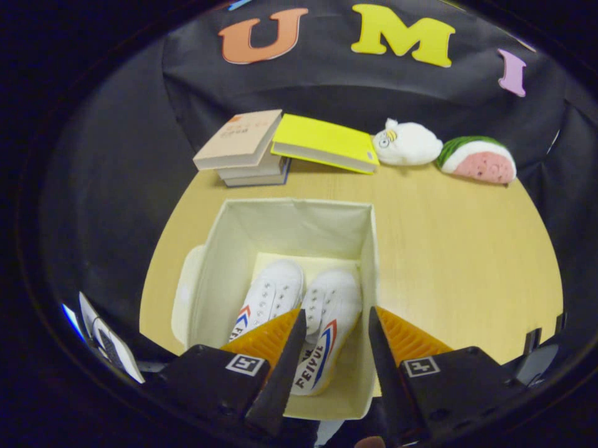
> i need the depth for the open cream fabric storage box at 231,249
27.1 centimeters, roughly.
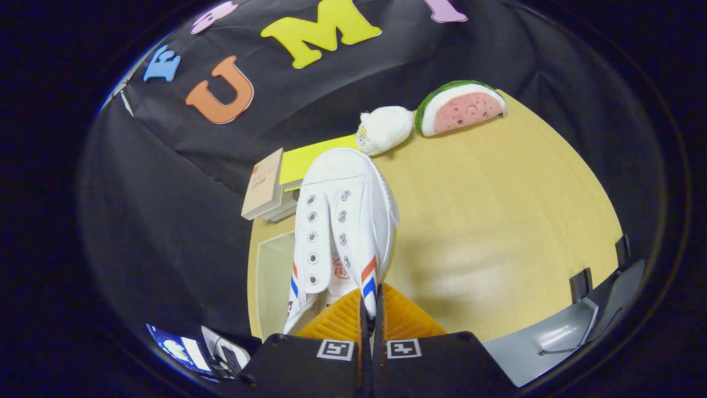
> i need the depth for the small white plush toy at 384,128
51.6 centimeters, roughly.
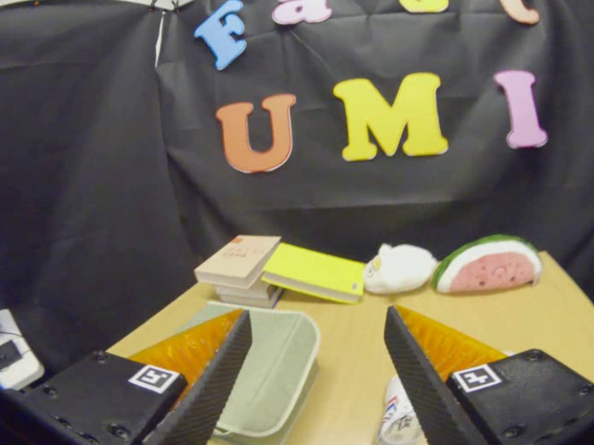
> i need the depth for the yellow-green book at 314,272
68.8 centimeters, roughly.
